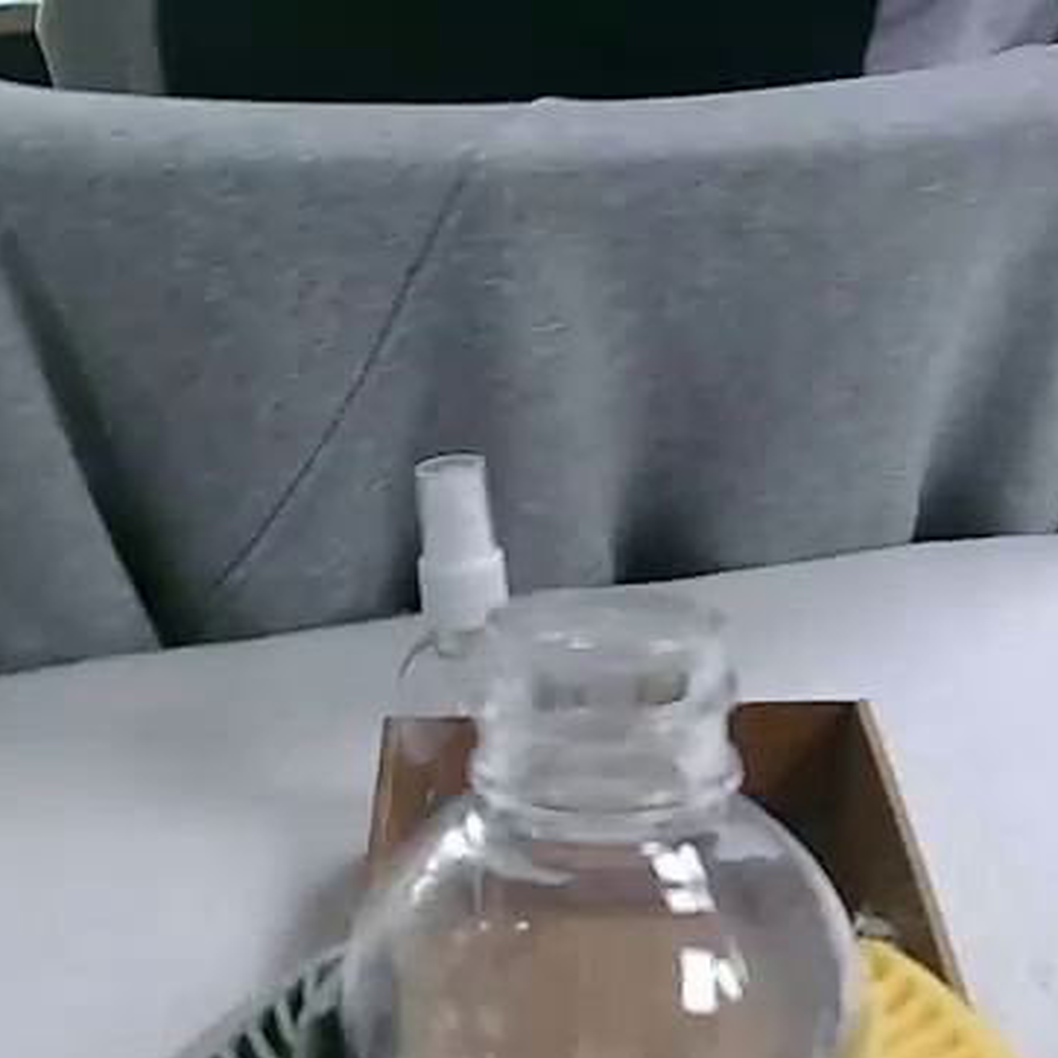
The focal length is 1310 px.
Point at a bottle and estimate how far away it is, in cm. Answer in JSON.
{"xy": [600, 977], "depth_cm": 9.9}
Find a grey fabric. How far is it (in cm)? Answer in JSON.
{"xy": [828, 320], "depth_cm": 46.5}
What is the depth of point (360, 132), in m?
0.405
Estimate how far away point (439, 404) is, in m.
0.456
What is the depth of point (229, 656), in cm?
50.6
